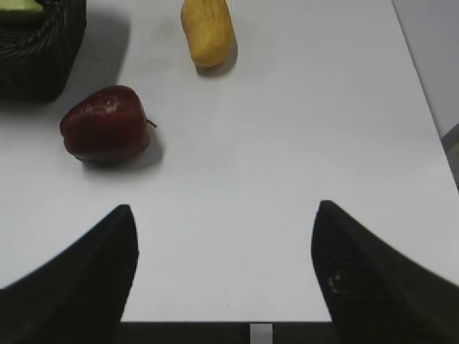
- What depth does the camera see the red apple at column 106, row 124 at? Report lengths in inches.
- 12.1 in.
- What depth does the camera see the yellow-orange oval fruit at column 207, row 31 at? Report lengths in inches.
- 15.3 in.
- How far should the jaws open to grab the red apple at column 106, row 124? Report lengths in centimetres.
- 7.8 cm.
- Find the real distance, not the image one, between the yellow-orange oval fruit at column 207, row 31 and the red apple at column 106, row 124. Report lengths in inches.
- 6.3 in.
